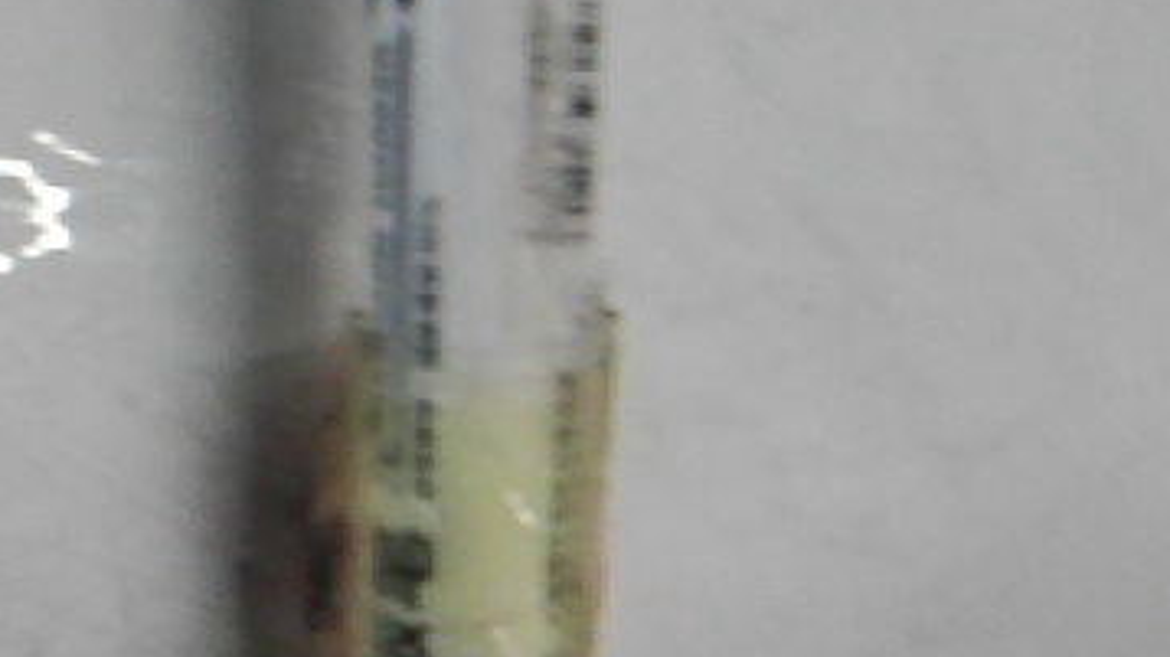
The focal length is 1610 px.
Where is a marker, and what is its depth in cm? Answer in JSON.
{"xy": [482, 341], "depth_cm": 10.3}
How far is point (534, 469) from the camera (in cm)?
10.5
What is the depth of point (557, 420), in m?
0.105
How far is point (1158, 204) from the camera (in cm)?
18.6
